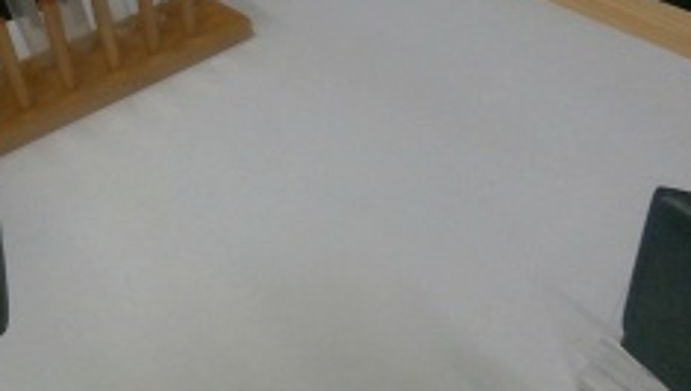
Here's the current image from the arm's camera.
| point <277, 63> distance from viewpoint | 0.420 m |
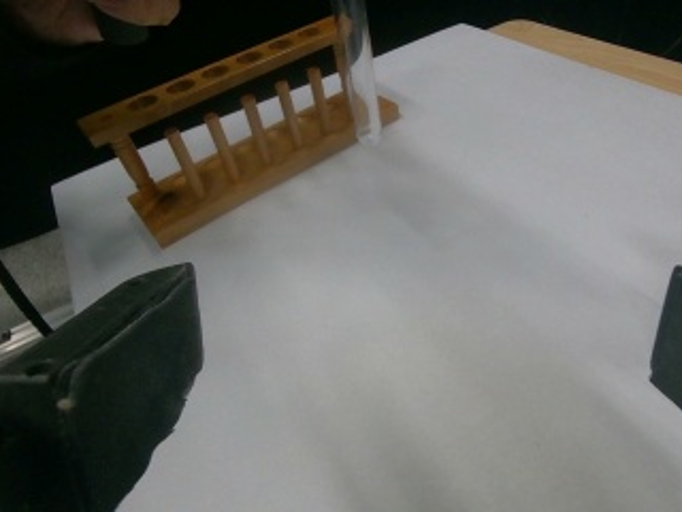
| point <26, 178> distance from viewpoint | 1.068 m |
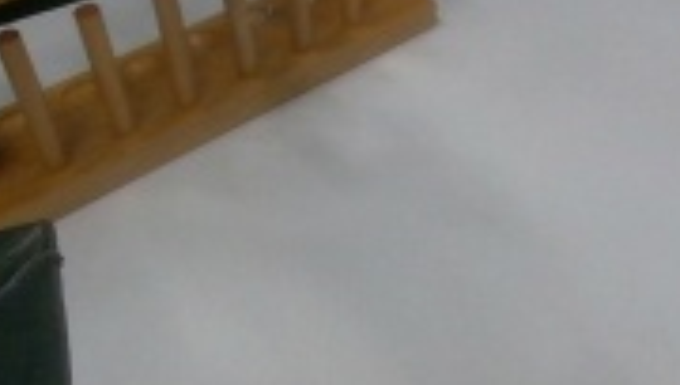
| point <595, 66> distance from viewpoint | 0.375 m |
